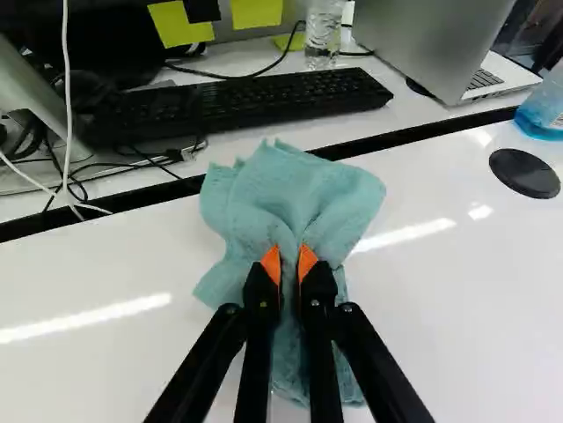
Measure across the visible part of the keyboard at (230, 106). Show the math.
Physical size ≈ 43.2 cm
Endpoints: (91, 123), (385, 88)
Apparent size = sqrt((385 - 91)^2 + (123 - 88)^2) = 296 px
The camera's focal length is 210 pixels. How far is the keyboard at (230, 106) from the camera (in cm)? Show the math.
Depth = focal length * physical size / apparent size = 210 * 43.2 / 296 = 30.6 cm
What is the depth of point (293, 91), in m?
0.326
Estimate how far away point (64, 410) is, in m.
0.150
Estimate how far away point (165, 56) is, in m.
0.442
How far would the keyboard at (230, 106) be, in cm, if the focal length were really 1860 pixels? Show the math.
Depth = focal length * physical size / apparent size = 1860 * 43.2 / 296 = 271.5 cm
